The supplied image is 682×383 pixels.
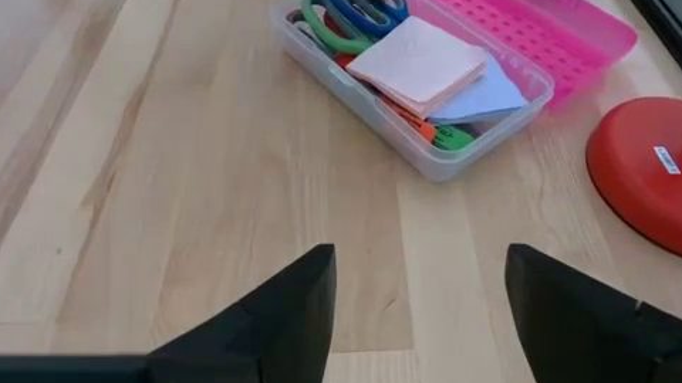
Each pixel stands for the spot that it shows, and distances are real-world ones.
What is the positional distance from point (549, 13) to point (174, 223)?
0.40 metres

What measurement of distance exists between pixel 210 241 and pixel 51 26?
10.39 inches

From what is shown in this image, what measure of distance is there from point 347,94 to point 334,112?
0.02m

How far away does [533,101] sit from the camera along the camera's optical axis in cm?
32.1

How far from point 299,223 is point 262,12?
23.8 cm

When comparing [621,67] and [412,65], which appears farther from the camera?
[621,67]

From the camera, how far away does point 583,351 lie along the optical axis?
0.07 m

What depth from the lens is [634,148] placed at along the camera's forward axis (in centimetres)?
31.6

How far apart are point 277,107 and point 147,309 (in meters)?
0.17

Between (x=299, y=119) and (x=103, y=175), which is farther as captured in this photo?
(x=299, y=119)

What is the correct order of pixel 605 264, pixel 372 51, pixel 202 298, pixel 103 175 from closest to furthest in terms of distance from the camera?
pixel 202 298 → pixel 605 264 → pixel 103 175 → pixel 372 51

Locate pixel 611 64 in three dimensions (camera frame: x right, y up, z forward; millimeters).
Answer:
(246, 116, 396)

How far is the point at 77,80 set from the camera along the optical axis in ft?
1.19

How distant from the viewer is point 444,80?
0.32 meters

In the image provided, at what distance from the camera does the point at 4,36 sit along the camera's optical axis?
389 millimetres

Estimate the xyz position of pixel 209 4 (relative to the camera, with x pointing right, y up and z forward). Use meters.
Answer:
(-0.122, 0.175, 0.435)

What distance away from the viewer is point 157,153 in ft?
1.06

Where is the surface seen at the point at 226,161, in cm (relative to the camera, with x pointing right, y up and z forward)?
(-7.8, 2.1, 32.3)

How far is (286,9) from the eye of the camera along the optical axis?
0.38m

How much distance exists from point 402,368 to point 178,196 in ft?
0.57

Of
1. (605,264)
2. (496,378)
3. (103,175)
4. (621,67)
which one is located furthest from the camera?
(621,67)

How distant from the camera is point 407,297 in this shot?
0.27m
